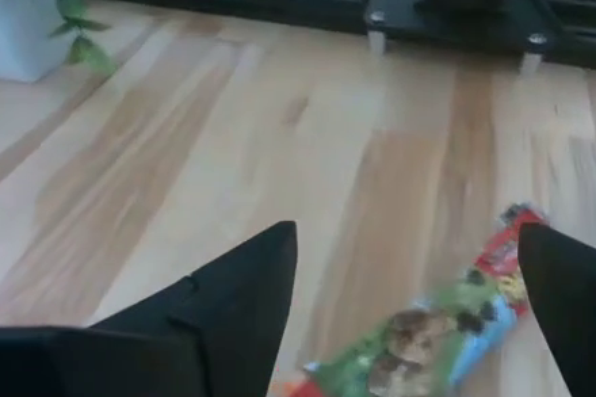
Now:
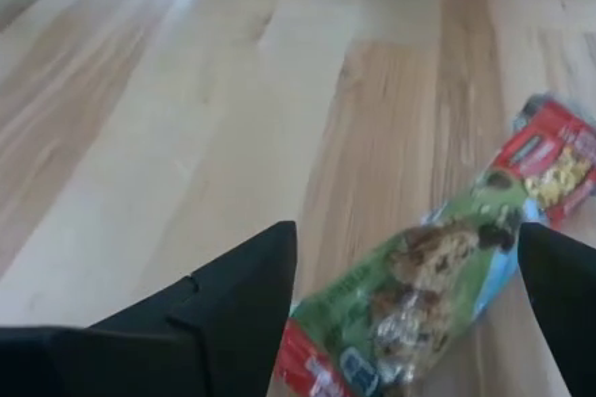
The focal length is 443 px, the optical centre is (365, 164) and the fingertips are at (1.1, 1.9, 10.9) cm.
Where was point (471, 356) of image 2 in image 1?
out of view
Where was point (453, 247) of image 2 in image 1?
[436, 329]
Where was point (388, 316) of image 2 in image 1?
[381, 381]
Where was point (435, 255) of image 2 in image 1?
[422, 335]
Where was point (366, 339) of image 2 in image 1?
out of view
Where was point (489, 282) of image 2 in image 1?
[462, 361]
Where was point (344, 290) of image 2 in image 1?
[350, 358]
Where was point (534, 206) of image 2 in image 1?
[503, 301]
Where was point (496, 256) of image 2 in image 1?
[469, 339]
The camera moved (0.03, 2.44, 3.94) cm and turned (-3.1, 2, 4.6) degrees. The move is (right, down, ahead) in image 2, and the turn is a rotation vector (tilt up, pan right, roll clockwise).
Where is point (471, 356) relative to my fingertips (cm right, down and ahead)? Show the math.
Match in image 1: out of view, so can't triangulate
Estimated depth ≈ 11.4 cm
Right of the camera = (x − centre x) × depth ÷ focal length = (471 − 365) × 11.4 ÷ 443 = 2.7 cm
Down from the camera = (y − centre y) × depth ÷ focal length = (356 − 164) × 11.4 ÷ 443 = 4.9 cm
From the fingertips = (right, down, depth) − fingertips = (2.7, 4.9, 11.4) − (1.1, 1.9, 10.9) = (1.6, 3.0, 0.5) cm
Between the fingers? no
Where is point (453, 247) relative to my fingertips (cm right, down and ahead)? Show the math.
Match in image 1: (436, 329)
Lens distortion: small
Corrected for the turn = (436, 329) rotated by (3.1, -2, -4.6) degrees = (431, 296)
Shift in y = 296 − 247 = 49 px
Pixels from centre = 296 − 164 = 132 px
Depth = (focal length × move down − pixels from centre × move ahead) ÷ shift = (443 × 2.44 − 132 × 3.94) ÷ 49 = (1080.92 − 520.08) ÷ 49 = 560.84 ÷ 49 = 11.4 cm
Right of the camera = (x − centre x) × depth ÷ focal length = (453 − 365) × 11.4 ÷ 443 = 2.3 cm
Down from the camera = (y − centre y) × depth ÷ focal length = (247 − 164) × 11.4 ÷ 443 = 2.1 cm
From the fingertips = (right, down, depth) − fingertips = (2.3, 2.1, 11.4) − (1.1, 1.9, 10.9) = (1.2, 0.2, 0.5) cm
Between the fingers? yes
